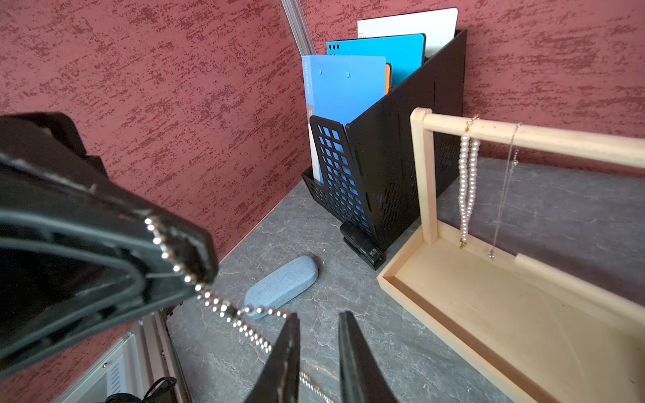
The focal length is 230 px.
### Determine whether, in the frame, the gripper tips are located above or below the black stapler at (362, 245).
In the frame, the gripper tips are below the black stapler at (362, 245).

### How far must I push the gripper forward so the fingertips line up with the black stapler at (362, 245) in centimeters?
28.4 cm along the approach axis.

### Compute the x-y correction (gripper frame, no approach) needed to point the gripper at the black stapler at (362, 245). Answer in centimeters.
Move 8.2 cm right and 18.2 cm down.

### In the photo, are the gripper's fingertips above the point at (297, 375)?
Yes.

